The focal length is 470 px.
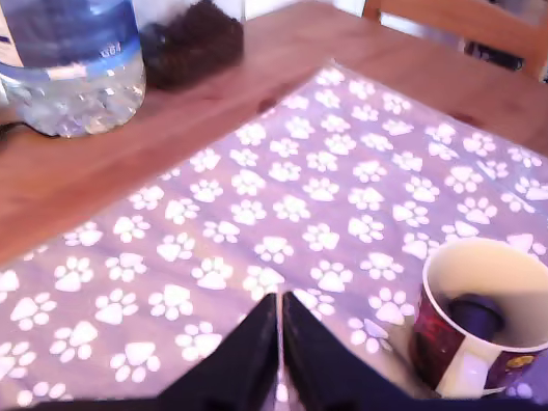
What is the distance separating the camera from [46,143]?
1.669 ft

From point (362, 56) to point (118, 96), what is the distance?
0.35 metres

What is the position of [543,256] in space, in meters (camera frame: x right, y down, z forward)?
(0.224, 0.043, 0.405)

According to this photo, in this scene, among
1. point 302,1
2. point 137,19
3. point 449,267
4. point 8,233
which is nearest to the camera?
point 449,267

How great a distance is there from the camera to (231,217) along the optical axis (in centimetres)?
42.7

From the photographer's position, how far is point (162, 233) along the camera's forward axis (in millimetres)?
410

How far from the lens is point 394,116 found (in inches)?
21.87

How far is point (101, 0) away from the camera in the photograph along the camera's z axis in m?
0.44

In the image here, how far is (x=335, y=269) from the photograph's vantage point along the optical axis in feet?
1.27

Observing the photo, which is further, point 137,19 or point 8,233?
point 137,19

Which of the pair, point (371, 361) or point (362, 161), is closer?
point (371, 361)

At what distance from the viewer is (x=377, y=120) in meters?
0.55

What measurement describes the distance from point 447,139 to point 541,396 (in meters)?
0.29

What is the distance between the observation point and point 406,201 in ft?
1.48

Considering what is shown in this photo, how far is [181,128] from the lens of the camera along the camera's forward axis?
1.758 ft

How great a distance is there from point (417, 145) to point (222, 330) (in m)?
0.30

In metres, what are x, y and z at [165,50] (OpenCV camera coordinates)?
(-0.136, -0.196, 0.587)

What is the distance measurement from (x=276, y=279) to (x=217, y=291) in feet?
0.16

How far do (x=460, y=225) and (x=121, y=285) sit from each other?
295mm

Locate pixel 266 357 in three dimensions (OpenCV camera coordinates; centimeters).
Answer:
(-0.2, 3.3, 10.4)

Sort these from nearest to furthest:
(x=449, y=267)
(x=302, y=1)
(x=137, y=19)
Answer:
(x=449, y=267) → (x=137, y=19) → (x=302, y=1)

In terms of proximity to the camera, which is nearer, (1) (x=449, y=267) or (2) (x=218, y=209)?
(1) (x=449, y=267)

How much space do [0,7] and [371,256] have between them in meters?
0.39
